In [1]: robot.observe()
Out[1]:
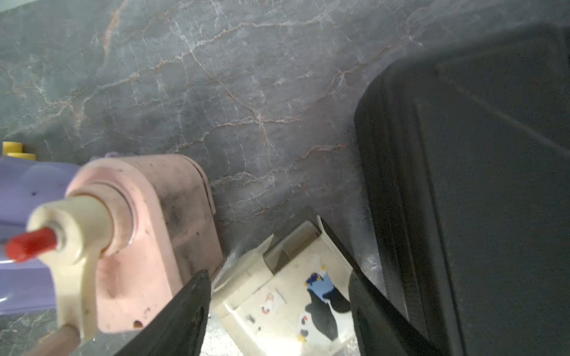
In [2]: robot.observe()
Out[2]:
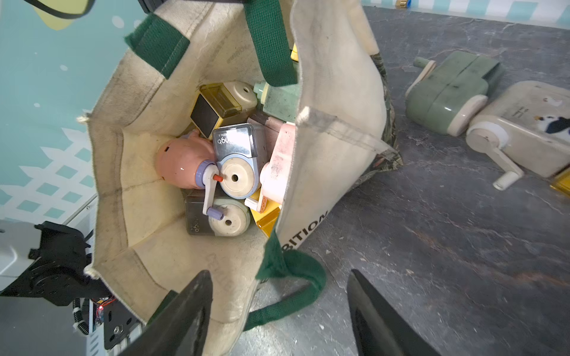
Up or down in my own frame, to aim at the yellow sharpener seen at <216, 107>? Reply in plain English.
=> Go up to aim at the yellow sharpener seen at <216, 107>.
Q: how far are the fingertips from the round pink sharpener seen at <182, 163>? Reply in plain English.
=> I'd put it at 20.6 cm.
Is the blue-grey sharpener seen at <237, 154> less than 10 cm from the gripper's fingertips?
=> No
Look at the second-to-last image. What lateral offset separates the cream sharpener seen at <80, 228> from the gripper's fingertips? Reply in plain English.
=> Something like 8.0 cm to the left.
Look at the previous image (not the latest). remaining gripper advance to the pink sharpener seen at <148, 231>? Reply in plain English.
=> Close to 1.3 cm.
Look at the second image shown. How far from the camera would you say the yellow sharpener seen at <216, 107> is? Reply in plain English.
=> Somewhere near 25.8 cm.
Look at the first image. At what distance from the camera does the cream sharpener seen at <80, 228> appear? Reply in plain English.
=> Depth: 7.9 cm.
